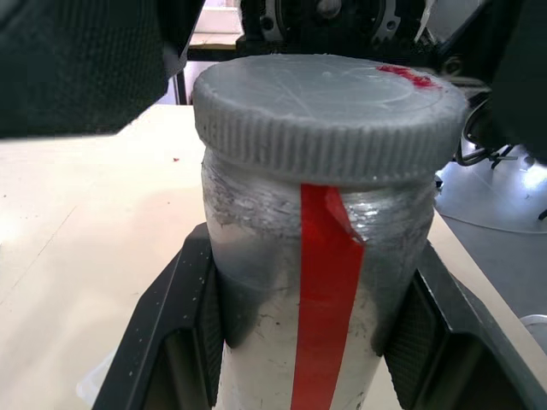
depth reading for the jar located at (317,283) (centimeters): 5.8
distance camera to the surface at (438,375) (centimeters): 6.1
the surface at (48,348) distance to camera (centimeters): 21.9
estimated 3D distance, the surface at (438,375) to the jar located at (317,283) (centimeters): 2.9
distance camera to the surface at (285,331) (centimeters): 6.4
